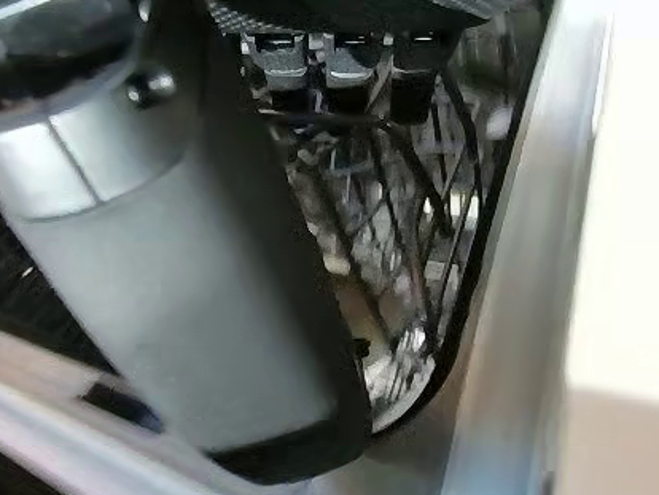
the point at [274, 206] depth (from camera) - 7.0 centimeters
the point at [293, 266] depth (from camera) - 7.4 centimeters
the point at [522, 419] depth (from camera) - 8.4 centimeters
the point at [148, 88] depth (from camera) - 5.4 centimeters
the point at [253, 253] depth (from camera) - 6.8 centimeters
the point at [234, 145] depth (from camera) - 6.4 centimeters
